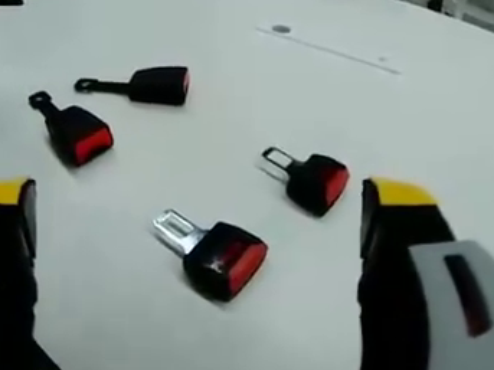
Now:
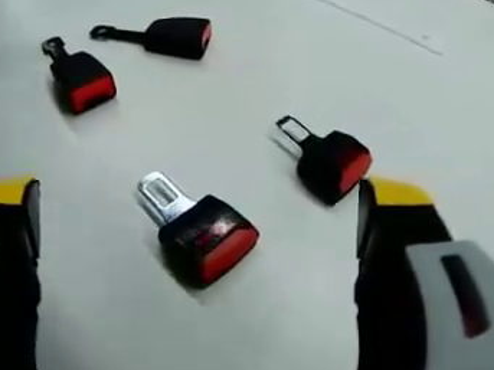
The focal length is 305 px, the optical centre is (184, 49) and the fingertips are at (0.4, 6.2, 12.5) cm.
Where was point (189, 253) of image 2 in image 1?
[215, 271]
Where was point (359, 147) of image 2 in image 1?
[336, 165]
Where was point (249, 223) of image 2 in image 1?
[259, 240]
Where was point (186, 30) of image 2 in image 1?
[167, 79]
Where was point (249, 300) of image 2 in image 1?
[264, 309]
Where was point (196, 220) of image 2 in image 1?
[214, 244]
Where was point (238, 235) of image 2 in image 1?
[252, 250]
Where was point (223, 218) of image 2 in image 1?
[237, 238]
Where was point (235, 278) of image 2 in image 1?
[251, 290]
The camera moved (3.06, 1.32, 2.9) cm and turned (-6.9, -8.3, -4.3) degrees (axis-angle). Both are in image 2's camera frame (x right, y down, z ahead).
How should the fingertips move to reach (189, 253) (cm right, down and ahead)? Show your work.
Same point in image 1: (215, 271)
Lens distortion: large, but it has little effect on this depth
Without the rotation = (215, 271) rotated by (6.9, 8.3, 4.3) degrees = (242, 226)
Shift in x = 242 - 189 = 53 px
Pixels from centre = 242 - 184 = 58 px
Depth = (focal length * move right - pixels from centre * move ahead) / shift = (305 * 3.06 - 58 * 2.9) / 53 = (933.3 - 168.2) / 53 = 765.1 / 53 = 14.4 cm
Right of the camera: about 0.3 cm
Down from the camera: about 11.5 cm
Offset = (right, down, depth) - fingertips = (0.3, 11.5, 14.4) - (0.4, 6.2, 12.5) = (-0.1, 5.3, 1.9) cm
Between the fingers? no
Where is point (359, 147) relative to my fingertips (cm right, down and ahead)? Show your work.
Same point in image 1: (336, 165)
Lens distortion: too large to triangulate
Depth by eye: about 19.5 cm
Right of the camera: about 13.2 cm
Down from the camera: about 7.4 cm
Offset = (right, down, depth) - fingertips = (13.2, 7.4, 19.5) - (0.4, 6.2, 12.5) = (12.8, 1.2, 7.0) cm
Between the fingers? no
